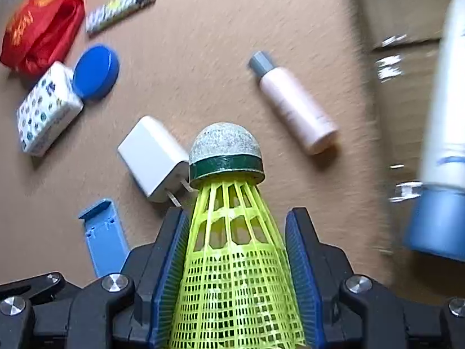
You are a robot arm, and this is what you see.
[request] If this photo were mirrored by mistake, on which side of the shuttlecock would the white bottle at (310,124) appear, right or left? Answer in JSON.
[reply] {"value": "left"}
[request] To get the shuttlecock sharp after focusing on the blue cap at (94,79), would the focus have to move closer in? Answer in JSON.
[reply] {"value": "yes"}
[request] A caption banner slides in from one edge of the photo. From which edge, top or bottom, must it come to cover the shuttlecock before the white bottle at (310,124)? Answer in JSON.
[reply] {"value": "bottom"}
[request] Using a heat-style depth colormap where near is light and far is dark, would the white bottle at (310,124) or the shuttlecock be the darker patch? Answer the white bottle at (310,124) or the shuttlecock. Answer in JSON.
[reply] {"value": "the white bottle"}
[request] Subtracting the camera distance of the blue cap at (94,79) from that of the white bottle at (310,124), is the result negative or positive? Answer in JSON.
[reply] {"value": "negative"}
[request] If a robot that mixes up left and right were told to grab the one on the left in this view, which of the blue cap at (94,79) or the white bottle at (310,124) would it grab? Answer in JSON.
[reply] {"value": "the white bottle"}
